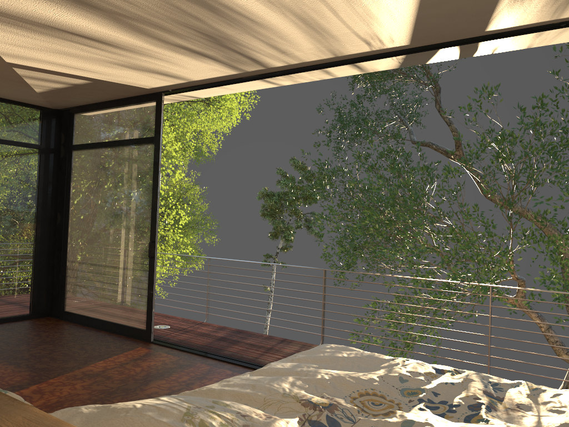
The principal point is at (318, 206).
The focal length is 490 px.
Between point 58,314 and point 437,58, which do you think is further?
point 58,314

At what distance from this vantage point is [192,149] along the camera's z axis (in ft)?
49.3

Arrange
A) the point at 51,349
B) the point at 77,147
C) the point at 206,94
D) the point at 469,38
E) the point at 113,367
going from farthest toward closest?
the point at 77,147 > the point at 206,94 > the point at 51,349 > the point at 113,367 > the point at 469,38

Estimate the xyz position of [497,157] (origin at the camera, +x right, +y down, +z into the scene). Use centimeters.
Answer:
(243, -66, 668)

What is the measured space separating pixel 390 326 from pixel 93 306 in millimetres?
5062

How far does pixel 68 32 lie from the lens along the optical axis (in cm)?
263

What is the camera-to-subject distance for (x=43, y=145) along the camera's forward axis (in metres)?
5.79

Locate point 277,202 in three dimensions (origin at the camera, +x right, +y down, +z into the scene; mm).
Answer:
(-1963, -166, 23339)

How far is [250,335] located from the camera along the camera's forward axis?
17.2 feet

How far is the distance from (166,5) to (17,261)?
14.9 ft

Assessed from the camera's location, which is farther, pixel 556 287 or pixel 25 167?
pixel 556 287

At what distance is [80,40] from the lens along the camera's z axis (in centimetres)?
281

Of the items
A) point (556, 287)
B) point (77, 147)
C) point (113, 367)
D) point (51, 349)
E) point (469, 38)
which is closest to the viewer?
point (469, 38)

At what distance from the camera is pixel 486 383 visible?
2057 millimetres

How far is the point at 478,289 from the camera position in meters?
6.98

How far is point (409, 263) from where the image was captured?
9.01 metres

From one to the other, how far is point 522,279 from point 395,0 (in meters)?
7.87

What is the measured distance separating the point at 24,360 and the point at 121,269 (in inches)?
49.7

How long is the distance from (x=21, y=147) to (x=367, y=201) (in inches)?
211

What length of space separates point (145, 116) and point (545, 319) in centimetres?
827

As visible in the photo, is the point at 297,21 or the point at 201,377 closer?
the point at 297,21

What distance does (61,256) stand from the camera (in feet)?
19.2

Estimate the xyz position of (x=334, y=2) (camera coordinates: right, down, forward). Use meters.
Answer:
(0.07, -0.97, 2.34)
